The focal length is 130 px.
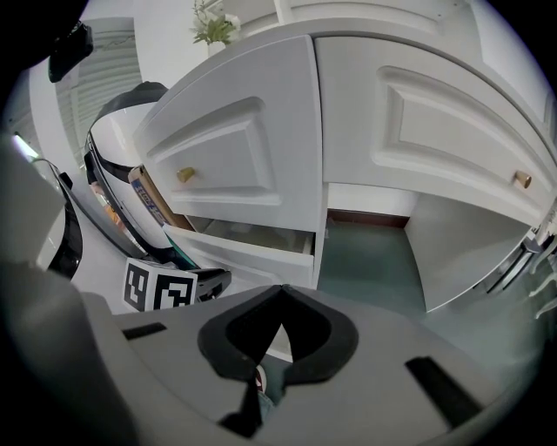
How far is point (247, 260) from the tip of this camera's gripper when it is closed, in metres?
0.112

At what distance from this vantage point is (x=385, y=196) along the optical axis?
0.713m

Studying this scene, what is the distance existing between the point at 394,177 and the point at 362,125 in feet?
0.209

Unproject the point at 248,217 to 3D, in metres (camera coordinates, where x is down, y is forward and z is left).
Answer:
(-0.009, 0.213, 0.056)

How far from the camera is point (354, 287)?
58.3cm

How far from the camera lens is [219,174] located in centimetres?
16.9

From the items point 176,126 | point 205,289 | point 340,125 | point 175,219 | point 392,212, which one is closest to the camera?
point 340,125

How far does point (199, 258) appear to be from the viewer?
0.305 meters

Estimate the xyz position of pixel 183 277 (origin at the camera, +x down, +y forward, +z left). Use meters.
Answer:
(0.072, 0.143, 0.132)

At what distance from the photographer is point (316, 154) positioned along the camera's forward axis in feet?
0.387

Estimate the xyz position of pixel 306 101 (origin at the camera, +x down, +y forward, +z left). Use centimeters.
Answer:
(-10.3, 8.7, -2.0)

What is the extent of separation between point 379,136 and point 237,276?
0.348m

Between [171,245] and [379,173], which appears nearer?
[379,173]

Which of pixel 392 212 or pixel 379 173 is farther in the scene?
pixel 392 212

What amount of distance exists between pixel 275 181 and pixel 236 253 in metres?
0.128

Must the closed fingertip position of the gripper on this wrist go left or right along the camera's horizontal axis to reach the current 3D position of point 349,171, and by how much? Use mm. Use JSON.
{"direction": "right", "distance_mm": 77}

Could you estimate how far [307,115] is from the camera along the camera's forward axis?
0.313 feet

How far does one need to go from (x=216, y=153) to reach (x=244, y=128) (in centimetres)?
5.5

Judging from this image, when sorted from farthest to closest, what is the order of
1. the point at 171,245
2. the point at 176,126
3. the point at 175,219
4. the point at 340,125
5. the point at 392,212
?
the point at 392,212 → the point at 171,245 → the point at 175,219 → the point at 176,126 → the point at 340,125

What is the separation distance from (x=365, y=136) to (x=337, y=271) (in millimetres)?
701

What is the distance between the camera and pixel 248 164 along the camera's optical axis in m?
0.146

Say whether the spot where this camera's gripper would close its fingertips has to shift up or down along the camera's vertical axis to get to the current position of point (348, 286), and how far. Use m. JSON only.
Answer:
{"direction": "down", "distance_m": 0.269}

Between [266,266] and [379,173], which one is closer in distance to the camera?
[379,173]

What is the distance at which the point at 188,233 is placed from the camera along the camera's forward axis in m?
0.241

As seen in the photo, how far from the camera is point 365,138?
0.098 meters

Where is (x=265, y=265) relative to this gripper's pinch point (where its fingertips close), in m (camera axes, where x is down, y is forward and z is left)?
(0.010, 0.085, 0.018)

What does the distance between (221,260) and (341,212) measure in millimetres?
861
